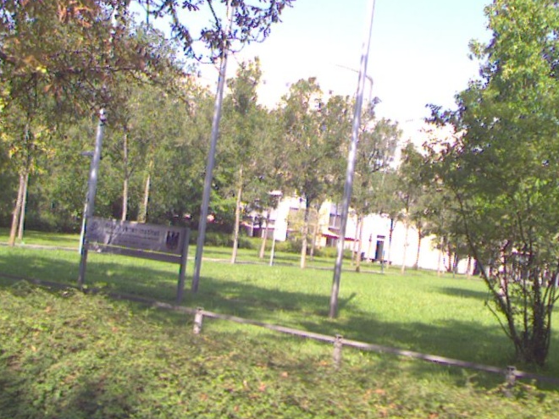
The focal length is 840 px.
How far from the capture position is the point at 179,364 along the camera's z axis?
18.4 feet

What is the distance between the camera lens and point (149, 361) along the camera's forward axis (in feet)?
18.8

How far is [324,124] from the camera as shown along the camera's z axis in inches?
1689

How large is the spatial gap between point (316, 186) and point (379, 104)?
768 centimetres

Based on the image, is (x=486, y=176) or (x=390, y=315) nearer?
(x=486, y=176)

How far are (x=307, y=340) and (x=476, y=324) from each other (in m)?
6.91

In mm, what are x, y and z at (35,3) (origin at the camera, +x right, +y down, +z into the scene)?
(-2421, -1955, 8350)

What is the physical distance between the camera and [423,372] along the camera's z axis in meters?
10.5

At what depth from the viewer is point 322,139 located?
4112 centimetres

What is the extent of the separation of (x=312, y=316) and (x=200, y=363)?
37.1 ft

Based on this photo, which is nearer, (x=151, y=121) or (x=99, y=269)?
(x=99, y=269)

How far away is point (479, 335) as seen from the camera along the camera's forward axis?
16275 millimetres

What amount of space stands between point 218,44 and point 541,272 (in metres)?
5.59

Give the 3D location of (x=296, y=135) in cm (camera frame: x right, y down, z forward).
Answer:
(80, -334, 3976)

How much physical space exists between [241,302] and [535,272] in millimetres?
7731

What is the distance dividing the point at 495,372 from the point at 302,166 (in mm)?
28585

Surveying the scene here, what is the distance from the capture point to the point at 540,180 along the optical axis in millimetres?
11262

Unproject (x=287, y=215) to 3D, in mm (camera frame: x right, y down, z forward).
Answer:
(724, 512, 73200)

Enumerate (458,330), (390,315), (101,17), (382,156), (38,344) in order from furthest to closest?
(382,156) > (390,315) > (458,330) > (101,17) > (38,344)

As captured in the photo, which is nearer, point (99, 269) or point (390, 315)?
point (390, 315)

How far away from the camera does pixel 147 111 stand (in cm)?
3772

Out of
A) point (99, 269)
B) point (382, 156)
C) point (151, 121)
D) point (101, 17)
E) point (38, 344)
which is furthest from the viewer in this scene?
point (382, 156)

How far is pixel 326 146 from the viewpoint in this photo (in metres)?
40.5
